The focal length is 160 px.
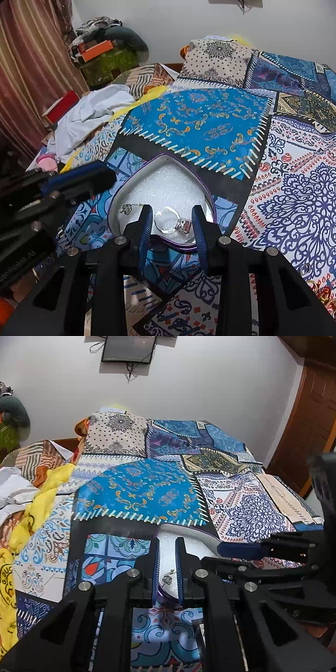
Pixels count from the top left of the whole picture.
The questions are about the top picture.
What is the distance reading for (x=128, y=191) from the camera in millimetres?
163

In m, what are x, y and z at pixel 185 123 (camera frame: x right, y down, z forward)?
(0.026, -0.068, 0.234)

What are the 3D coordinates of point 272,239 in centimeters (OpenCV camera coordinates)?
(8.1, 5.5, 9.6)

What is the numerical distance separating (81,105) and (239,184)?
791 mm

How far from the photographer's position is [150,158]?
0.687 ft

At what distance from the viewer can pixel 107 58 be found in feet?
3.581

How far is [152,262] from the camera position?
135 mm

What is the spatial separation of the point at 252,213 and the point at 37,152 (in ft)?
5.797

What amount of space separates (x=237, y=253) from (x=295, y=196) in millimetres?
112

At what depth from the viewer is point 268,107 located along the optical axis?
0.257 meters

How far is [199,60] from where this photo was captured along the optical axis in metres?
0.437

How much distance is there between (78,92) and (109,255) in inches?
71.70

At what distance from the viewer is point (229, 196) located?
0.530 feet

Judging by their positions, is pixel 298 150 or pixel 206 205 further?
pixel 298 150

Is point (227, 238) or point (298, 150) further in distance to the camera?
point (298, 150)

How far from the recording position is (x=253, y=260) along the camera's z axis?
0.063m

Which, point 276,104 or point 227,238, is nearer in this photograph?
point 227,238
